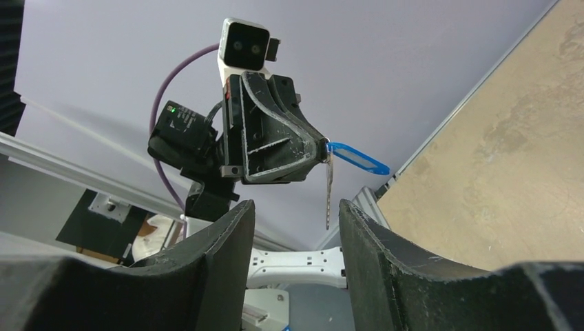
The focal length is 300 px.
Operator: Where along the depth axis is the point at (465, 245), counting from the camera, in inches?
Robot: Around 21.2 inches.
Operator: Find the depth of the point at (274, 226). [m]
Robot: Its depth is about 0.933 meters.
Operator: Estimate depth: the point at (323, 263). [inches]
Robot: It's roughly 21.7 inches from the lens.
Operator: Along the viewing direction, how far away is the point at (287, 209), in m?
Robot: About 0.892 meters.
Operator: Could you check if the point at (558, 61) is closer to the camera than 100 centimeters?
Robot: Yes.
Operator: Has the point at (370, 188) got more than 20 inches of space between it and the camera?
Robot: Yes.
